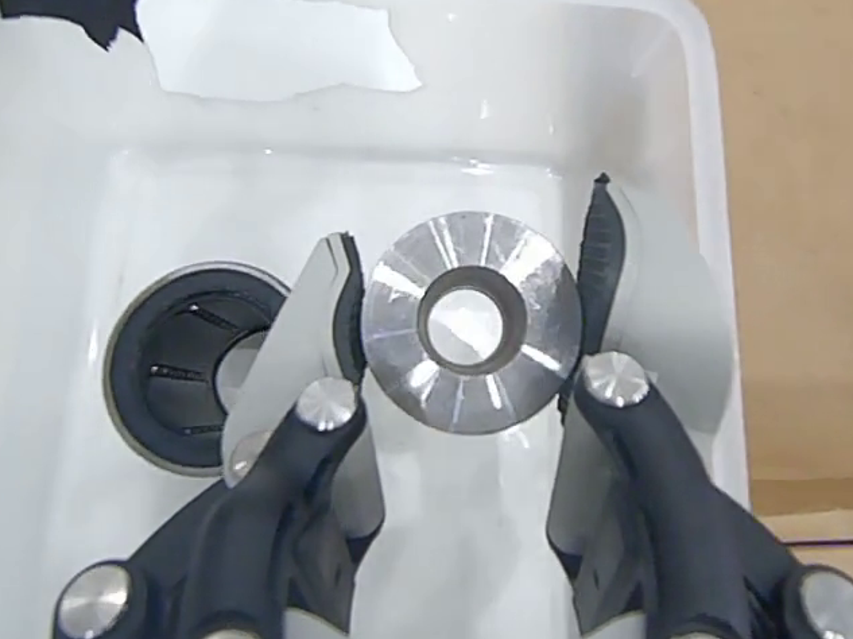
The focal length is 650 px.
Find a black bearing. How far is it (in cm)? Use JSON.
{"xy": [173, 376], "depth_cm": 16.6}
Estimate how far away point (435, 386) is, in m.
0.11
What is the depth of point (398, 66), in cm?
19.1
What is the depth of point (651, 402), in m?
0.09
